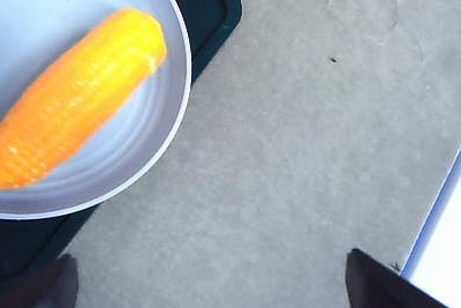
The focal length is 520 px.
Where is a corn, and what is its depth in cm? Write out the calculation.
Pixel: (81, 90)
Edge pixels: (42, 72), (98, 129)
Apparent size = √((98 − 42)² + (129 − 72)²) = 80 px
Real size ≈ 4.7 cm
Depth = focal length × real size / apparent size = 520 × 4.7 / 80 = 30.6 cm
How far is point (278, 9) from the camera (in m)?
0.41
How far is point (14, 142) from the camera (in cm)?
29.8
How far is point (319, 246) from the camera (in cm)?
37.8
